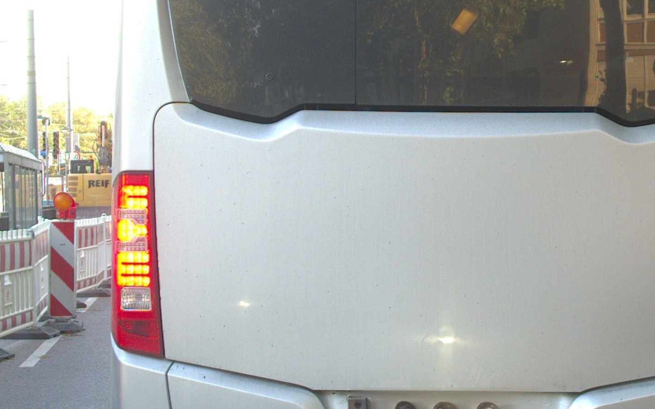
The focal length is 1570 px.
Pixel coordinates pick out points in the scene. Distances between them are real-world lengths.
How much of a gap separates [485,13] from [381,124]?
552mm

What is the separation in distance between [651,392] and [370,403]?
1.02 m

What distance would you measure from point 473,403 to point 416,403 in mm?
209

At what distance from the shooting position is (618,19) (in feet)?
18.8

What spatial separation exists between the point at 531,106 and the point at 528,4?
0.38m

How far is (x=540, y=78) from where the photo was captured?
574 centimetres

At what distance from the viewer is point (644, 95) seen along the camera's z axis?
5710 millimetres

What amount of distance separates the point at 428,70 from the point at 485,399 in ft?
3.94

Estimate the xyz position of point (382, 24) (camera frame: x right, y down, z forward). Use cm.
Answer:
(20, -65, 568)

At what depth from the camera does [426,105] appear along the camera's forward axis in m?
5.71

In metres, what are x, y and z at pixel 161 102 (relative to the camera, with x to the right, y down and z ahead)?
(-0.61, -0.37, 5.75)

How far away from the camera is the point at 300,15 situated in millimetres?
5741

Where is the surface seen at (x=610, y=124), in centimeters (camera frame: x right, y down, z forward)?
(103, -29, 573)

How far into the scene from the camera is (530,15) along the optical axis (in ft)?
18.6

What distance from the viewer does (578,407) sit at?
572 centimetres

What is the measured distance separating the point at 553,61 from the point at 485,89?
0.27 m

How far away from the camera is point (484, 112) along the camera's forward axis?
568cm

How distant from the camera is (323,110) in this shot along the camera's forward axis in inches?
224
